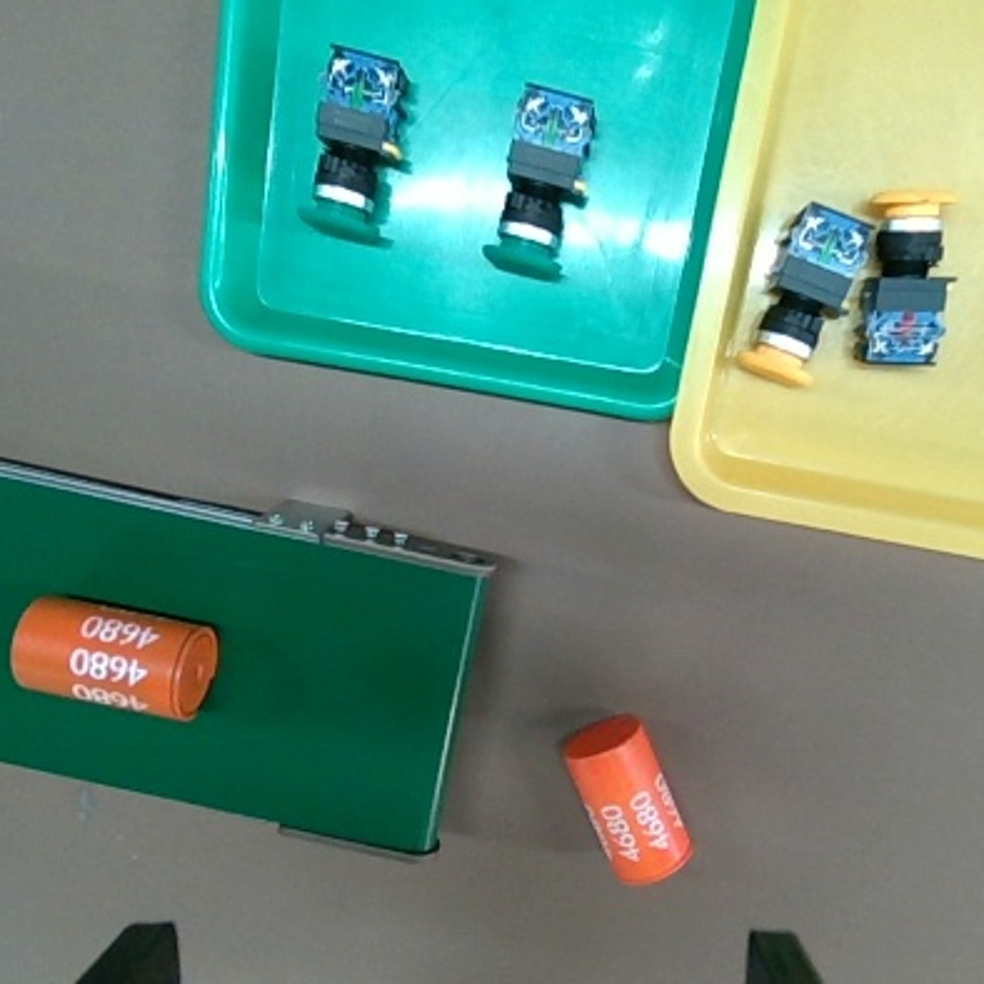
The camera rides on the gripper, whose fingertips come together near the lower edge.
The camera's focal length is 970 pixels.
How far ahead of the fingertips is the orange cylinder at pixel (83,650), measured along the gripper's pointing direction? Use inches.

11.2

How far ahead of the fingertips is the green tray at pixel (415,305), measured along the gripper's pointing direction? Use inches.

13.7

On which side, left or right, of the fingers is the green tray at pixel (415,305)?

left

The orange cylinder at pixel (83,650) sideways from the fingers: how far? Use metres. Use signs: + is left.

+0.195

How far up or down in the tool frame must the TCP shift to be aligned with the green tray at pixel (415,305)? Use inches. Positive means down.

-6.8

